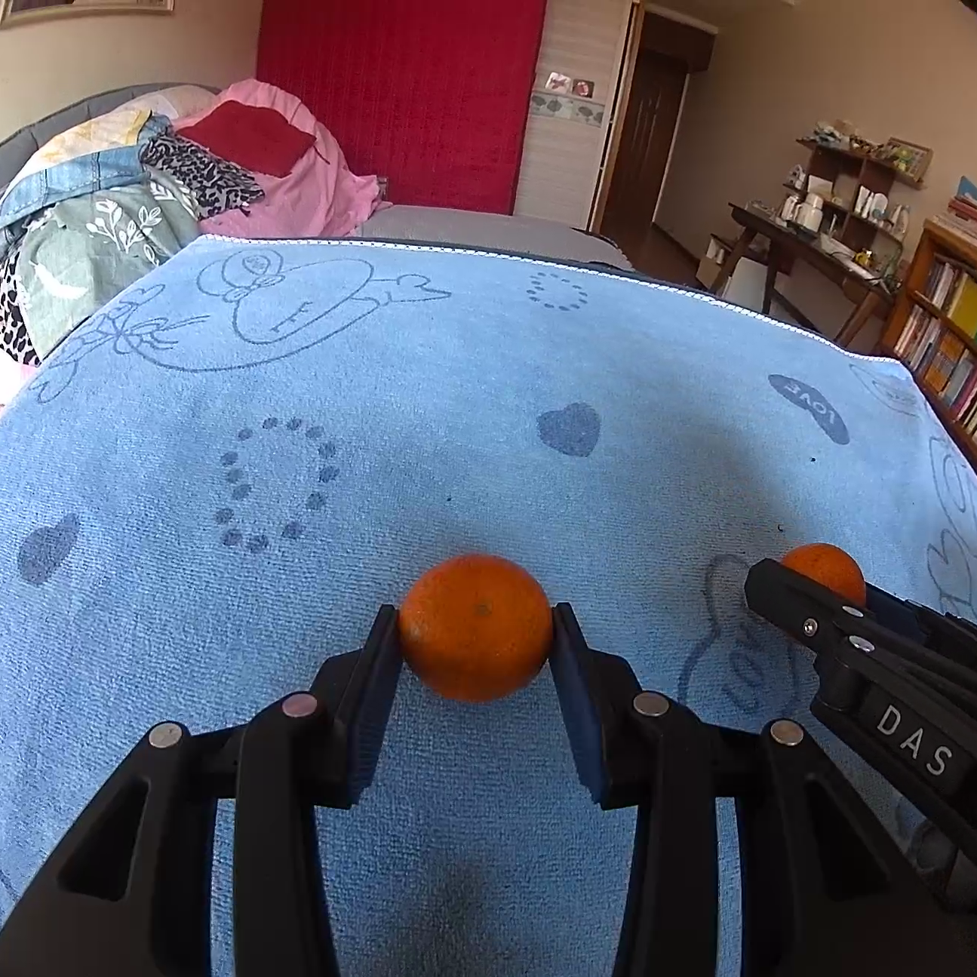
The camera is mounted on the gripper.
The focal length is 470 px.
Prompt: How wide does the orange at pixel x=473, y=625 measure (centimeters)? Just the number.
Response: 3.7

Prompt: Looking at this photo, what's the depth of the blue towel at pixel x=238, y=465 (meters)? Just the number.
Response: 0.168

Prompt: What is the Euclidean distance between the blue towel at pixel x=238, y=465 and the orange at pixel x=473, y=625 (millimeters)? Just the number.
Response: 121

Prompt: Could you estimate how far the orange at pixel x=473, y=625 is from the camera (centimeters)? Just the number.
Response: 10.4

